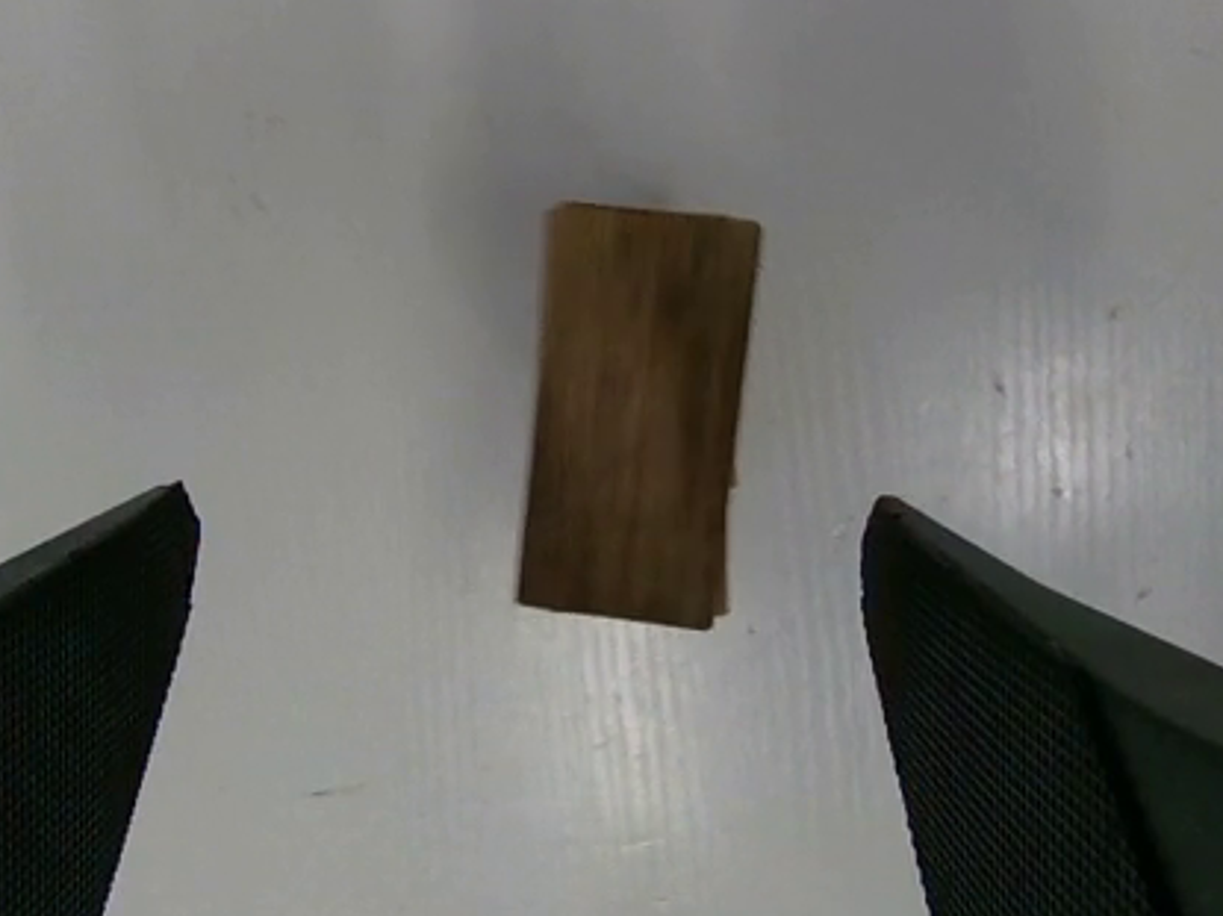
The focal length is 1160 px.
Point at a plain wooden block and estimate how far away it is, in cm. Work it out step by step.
Pixel: (646, 287)
Edges: (615, 617), (656, 213)
Size in the image = √((656 − 615)² + (617 − 213)²) = 406 px
Actual size ≈ 6.5 cm
Depth = focal length × actual size ÷ size in the image = 1160 × 6.5 ÷ 406 = 18.6 cm
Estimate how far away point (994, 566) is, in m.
0.11
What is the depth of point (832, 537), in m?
0.30
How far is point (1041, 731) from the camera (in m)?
0.09
